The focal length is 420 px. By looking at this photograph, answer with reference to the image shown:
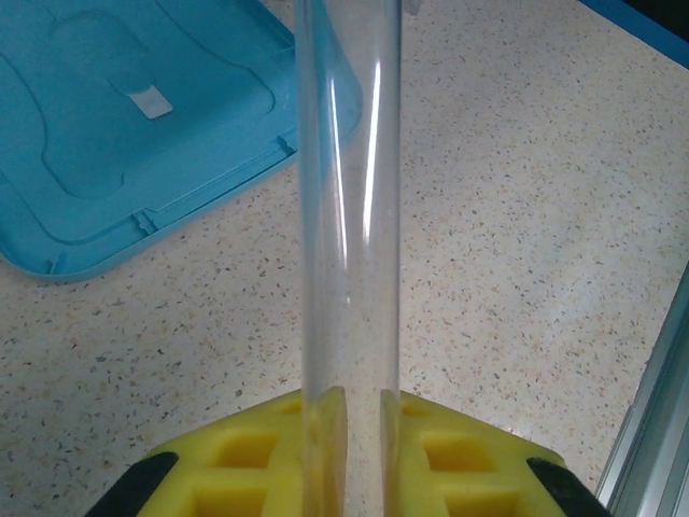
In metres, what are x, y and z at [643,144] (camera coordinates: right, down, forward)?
(0.272, -0.103, 0.377)

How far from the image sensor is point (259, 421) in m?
0.07

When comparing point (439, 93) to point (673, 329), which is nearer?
point (673, 329)

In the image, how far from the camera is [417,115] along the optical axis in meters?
0.34

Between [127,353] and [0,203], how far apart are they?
119 millimetres

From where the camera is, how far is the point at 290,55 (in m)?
0.34

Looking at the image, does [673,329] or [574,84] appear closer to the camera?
[673,329]

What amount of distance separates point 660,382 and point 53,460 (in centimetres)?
35.6

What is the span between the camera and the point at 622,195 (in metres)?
0.34

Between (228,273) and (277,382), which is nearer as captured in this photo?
(277,382)

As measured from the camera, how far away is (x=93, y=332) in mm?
224

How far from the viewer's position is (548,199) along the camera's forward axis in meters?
0.33

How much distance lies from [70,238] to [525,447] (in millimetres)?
256

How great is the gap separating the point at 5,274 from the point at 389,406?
0.25 meters

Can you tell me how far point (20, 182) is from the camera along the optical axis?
0.811ft

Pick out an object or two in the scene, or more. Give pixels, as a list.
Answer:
- slim clear tube (347,215)

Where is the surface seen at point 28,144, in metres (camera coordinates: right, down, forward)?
(-0.197, -0.070, 0.258)

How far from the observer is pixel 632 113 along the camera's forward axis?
0.40 m
